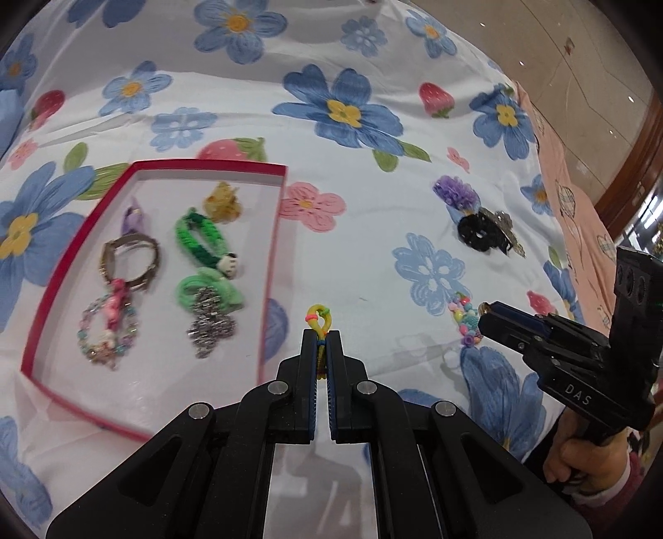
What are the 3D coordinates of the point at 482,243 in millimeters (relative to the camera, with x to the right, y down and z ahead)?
(239, -44, 321)

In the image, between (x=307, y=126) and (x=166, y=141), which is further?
(x=307, y=126)

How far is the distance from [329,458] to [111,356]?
0.178 metres

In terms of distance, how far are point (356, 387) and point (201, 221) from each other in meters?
0.212

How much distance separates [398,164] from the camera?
39.3 cm

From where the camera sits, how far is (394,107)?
19.62 inches

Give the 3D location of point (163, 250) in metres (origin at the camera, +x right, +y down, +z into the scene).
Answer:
(-0.149, -0.021, 0.211)

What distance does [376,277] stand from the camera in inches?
9.69

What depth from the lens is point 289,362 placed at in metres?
0.095

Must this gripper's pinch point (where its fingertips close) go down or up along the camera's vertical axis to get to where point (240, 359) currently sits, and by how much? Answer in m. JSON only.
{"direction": "down", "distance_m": 0.027}

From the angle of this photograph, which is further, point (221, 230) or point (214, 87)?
point (214, 87)

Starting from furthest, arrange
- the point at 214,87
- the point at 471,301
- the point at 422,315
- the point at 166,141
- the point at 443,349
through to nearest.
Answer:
the point at 214,87 → the point at 166,141 → the point at 471,301 → the point at 422,315 → the point at 443,349

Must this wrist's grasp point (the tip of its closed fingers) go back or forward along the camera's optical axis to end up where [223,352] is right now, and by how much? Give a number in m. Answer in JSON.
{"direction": "forward", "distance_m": 0.041}

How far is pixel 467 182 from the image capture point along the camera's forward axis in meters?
0.480

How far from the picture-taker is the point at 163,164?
0.260 meters

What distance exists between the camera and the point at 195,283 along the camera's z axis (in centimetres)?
18.8

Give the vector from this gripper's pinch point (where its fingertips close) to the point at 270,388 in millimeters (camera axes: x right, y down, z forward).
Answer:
(-16, 3, -53)

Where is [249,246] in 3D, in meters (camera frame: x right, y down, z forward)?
(-0.066, -0.025, 0.234)

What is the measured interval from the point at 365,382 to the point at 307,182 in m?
0.278

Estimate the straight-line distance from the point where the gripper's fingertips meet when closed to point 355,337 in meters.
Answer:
0.078

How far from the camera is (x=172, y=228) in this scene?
0.228 metres

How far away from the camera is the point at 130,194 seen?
241 mm

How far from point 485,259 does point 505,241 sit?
0.266ft

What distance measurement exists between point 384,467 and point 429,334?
0.632ft

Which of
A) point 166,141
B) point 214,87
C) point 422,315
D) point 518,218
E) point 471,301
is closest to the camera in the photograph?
point 422,315

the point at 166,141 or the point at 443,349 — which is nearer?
the point at 443,349

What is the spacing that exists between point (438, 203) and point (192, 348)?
14.97 inches
